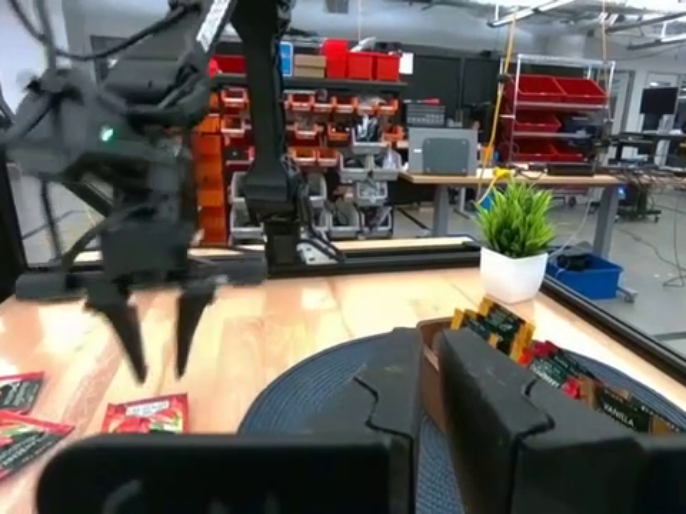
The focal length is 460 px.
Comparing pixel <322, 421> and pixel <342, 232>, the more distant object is pixel <342, 232>.
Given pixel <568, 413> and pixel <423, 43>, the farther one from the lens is pixel <423, 43>.
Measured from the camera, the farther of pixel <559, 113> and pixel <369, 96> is pixel <559, 113>.
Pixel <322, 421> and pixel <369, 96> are 2.2 m apart.
